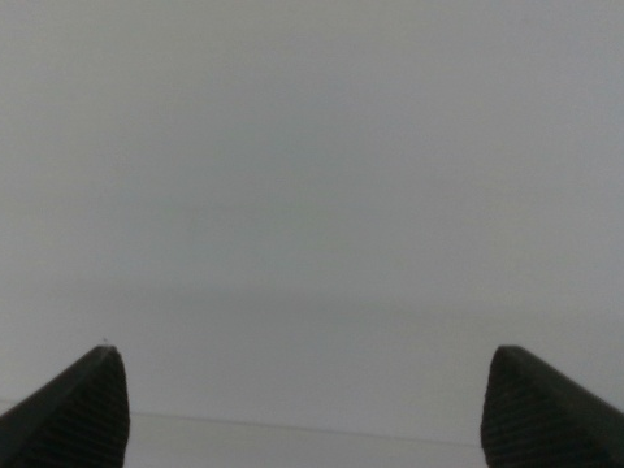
**Question:** Which is farther away in this picture, pixel x=598, y=430 or pixel x=502, y=155? Tell me briefly.
**Answer:** Pixel x=502, y=155, I'd say.

**Question:** So how far is pixel x=289, y=445 from pixel x=598, y=430? Tell me briefly.
**Answer:** My estimate is 59.6 centimeters.

**Question:** In the actual world, pixel x=164, y=334 is how far from pixel x=555, y=66? Tell me briefly.
**Answer:** It comes to 47.9 centimeters.

**Question:** Figure out the depth difference between pixel x=164, y=334 and the closer pixel x=365, y=42
Tell me briefly.
**Answer:** That's about 12.6 centimeters.

**Question:** How far back is pixel x=289, y=445 relative to pixel x=555, y=66, as seen by the camera? Tell me briefly.
**Answer:** 10.7 centimeters, approximately.

